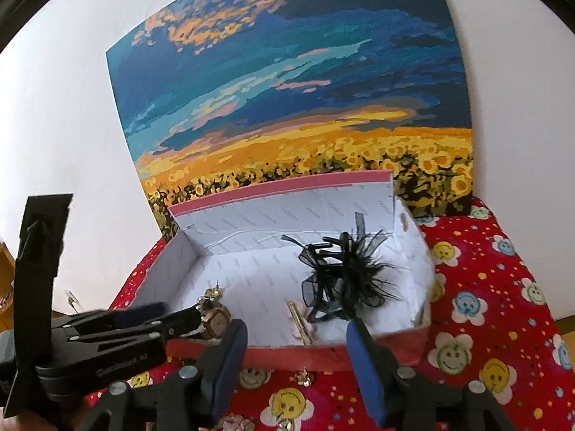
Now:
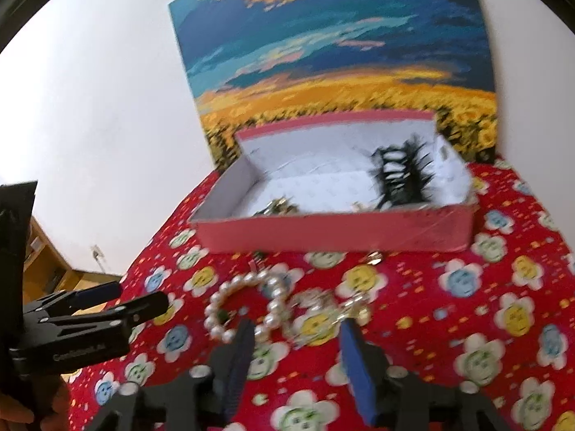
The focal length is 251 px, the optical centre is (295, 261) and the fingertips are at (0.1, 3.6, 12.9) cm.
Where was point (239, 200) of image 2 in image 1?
[179, 283]
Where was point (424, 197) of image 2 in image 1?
[373, 287]
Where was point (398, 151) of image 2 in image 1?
[336, 244]
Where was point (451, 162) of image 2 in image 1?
[411, 236]
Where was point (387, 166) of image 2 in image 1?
[323, 261]
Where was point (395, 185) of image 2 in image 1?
[333, 287]
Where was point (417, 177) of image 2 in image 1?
[360, 275]
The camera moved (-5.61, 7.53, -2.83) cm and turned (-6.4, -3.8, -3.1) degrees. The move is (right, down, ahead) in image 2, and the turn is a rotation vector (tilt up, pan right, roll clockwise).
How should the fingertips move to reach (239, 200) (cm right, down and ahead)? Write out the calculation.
Match in image 1: (179, 283)
Lens distortion: too large to triangulate
Depth ≈ 35.1 cm
Right of the camera ≈ -8.1 cm
Down from the camera ≈ -8.9 cm
From the fingertips = (right, down, depth) - fingertips = (-8.1, -8.9, 35.1) - (0.1, 3.6, 12.9) = (-8.2, -12.5, 22.2) cm
Would the fingertips close on that exact spot? no
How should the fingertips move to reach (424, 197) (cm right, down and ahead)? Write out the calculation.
Match in image 1: (373, 287)
Lens distortion: too large to triangulate
Depth ≈ 22.3 cm
Right of the camera ≈ 13.0 cm
Down from the camera ≈ -6.4 cm
From the fingertips = (right, down, depth) - fingertips = (13.0, -6.4, 22.3) - (0.1, 3.6, 12.9) = (12.9, -10.0, 9.4) cm
Would the fingertips close on that exact spot? no
